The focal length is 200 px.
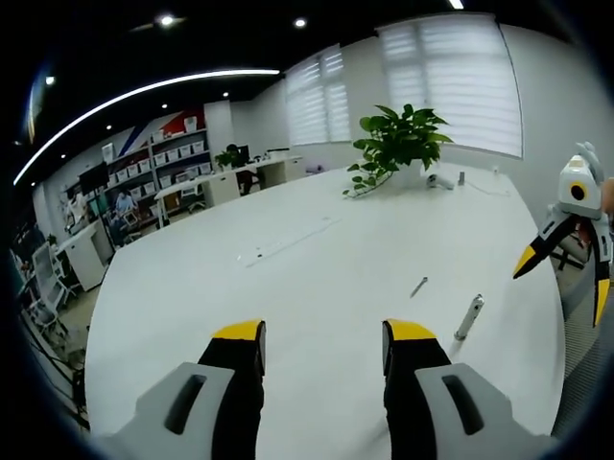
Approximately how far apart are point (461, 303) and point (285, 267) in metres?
0.306

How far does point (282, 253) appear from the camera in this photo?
0.417m

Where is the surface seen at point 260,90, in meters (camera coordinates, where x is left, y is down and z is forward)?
(1.529, -3.630, 4.030)

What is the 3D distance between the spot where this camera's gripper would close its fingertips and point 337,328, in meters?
0.136

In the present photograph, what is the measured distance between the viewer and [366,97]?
2333 millimetres

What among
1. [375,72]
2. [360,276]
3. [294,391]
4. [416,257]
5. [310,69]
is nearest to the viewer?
[294,391]

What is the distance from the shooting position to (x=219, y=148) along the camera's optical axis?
4.204m

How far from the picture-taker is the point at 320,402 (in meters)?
0.147

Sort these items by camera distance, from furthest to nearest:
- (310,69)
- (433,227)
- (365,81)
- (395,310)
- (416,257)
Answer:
(310,69), (365,81), (433,227), (416,257), (395,310)

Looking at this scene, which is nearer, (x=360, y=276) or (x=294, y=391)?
(x=294, y=391)

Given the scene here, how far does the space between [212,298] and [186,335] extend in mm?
87

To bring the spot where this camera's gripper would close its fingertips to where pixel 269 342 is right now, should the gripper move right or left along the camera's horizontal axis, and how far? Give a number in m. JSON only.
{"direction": "left", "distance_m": 0.068}

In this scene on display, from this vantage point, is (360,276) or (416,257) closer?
(360,276)

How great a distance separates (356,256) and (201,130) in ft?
16.477

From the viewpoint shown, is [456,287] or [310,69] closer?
[456,287]

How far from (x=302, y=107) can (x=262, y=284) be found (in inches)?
151.91

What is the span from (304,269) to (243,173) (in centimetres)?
359.5

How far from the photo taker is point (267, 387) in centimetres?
16.4

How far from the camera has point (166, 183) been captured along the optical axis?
11.474 feet

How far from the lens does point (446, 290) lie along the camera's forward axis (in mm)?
260

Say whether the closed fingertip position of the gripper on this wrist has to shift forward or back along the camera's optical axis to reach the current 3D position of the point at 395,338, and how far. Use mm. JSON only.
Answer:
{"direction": "back", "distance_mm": 34}

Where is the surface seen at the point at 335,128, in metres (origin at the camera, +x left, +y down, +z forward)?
(-0.231, -1.705, 2.976)

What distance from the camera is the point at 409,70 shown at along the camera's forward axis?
5.629 feet

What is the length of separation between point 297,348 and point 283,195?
72.9cm

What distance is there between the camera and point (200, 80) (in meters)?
2.983

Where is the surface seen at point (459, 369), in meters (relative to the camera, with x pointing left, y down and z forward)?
(-0.053, 0.052, 0.051)

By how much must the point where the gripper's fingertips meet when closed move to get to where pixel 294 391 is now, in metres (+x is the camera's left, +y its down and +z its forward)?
(0.031, 0.103, 0.045)
